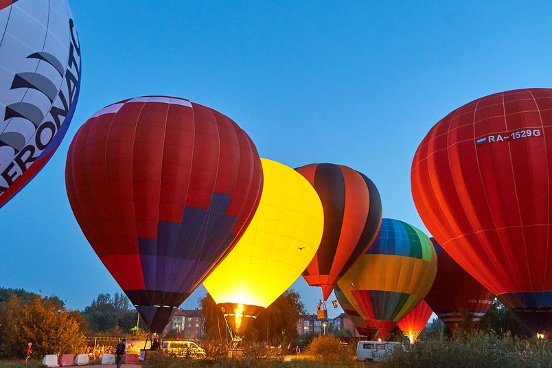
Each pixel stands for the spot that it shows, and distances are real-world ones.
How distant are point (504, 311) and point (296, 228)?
24758mm

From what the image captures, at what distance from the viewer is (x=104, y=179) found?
1817 centimetres

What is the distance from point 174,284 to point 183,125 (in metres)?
5.95

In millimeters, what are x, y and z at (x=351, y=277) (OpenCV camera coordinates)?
(5165, 6442, 33918)

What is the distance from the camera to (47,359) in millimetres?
18812

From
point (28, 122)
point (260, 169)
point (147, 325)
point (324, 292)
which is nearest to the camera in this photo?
point (28, 122)

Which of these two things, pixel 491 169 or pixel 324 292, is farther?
pixel 324 292

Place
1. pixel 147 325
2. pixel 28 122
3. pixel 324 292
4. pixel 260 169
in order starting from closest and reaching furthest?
pixel 28 122 → pixel 147 325 → pixel 260 169 → pixel 324 292

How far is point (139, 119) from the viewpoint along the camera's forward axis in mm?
18927

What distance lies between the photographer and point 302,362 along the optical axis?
20.0 metres

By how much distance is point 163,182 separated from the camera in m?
18.0

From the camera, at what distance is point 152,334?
1878cm

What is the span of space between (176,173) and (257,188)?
3.86m

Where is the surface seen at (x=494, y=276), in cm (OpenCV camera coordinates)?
(902, 381, 2018)

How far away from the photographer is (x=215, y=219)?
1871cm

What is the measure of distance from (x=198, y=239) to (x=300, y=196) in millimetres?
8989

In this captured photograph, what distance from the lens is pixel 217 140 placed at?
19362 millimetres

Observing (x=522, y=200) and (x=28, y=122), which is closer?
(x=28, y=122)

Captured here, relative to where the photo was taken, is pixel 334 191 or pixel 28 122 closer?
pixel 28 122

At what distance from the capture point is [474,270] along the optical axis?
21.5 m

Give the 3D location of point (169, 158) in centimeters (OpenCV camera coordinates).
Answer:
(-387, -94, 1826)

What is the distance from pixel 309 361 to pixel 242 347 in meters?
6.29

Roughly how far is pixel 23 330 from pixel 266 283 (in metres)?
11.1
